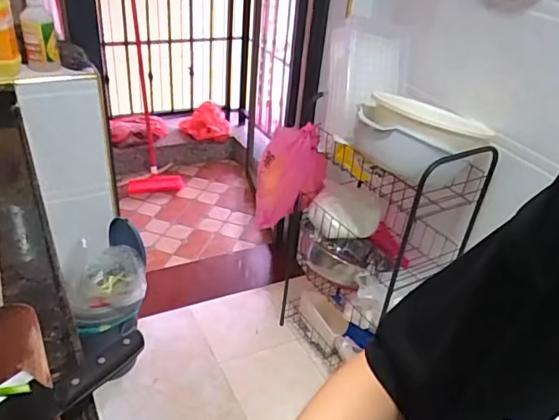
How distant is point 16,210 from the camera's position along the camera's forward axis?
916 mm

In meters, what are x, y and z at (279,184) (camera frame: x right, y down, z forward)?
(0.000, -0.073, 1.503)

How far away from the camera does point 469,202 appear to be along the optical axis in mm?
1286

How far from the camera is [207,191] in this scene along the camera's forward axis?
8.604ft

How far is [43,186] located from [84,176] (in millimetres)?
110

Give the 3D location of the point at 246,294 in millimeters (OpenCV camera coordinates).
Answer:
(-125, 314, 1899)

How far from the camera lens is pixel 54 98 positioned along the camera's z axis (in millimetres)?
1345

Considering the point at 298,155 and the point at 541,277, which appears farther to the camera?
the point at 298,155

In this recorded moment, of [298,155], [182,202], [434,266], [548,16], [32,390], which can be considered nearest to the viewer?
[32,390]

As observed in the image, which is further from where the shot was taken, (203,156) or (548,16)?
(203,156)

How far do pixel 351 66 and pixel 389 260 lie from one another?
22.83 inches

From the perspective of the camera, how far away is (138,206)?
2.450m

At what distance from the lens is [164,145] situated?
110.73 inches

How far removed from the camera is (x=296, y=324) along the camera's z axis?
1.762 metres

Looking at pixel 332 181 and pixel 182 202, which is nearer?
pixel 332 181

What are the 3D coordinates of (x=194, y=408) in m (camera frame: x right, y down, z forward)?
(-0.248, 0.579, 1.465)

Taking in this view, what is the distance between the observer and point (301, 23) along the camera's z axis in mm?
1980

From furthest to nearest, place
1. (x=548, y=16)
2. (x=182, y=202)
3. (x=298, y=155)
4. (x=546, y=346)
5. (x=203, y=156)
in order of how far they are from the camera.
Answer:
(x=203, y=156) → (x=182, y=202) → (x=298, y=155) → (x=548, y=16) → (x=546, y=346)

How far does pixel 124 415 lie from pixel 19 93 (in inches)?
34.98

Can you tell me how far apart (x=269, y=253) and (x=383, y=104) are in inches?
45.15

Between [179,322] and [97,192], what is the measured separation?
0.552 meters

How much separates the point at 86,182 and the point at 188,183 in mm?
1234

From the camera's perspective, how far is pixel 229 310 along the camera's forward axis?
184.8cm
